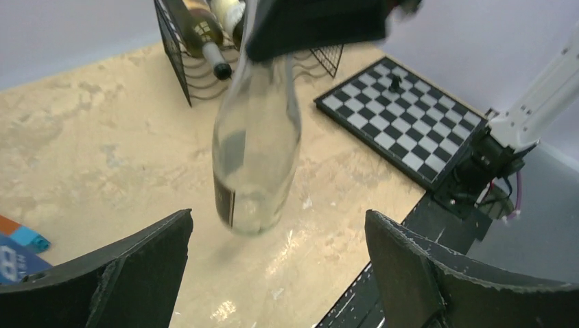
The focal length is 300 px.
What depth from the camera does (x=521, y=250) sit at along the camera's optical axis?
519mm

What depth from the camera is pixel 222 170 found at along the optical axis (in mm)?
251

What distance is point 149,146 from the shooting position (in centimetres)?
54.6

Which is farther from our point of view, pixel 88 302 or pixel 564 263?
pixel 564 263

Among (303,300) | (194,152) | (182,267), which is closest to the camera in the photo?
(182,267)

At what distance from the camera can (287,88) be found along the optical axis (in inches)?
7.98

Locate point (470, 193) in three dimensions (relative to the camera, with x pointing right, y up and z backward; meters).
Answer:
(0.352, -0.058, -0.563)

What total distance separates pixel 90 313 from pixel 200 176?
0.467 metres

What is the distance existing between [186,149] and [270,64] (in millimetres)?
417

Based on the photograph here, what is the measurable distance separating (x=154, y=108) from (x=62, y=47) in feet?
0.810

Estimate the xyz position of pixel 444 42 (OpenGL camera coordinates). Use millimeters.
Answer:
(409, 320, -765)

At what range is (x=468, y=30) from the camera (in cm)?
71.2

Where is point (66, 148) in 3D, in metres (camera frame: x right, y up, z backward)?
(-0.392, 0.027, -0.518)

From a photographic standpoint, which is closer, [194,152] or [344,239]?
[344,239]

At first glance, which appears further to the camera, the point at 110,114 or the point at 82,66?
the point at 82,66

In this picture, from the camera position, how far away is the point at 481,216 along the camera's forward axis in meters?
0.548

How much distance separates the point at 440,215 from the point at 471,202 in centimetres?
7.3

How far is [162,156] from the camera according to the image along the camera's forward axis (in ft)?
1.764

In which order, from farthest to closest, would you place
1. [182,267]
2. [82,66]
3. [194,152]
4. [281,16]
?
[82,66] → [194,152] → [281,16] → [182,267]

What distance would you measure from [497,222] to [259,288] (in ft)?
1.516

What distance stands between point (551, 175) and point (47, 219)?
979 mm

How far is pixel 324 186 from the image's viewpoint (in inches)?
21.65

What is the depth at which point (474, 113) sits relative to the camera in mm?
726
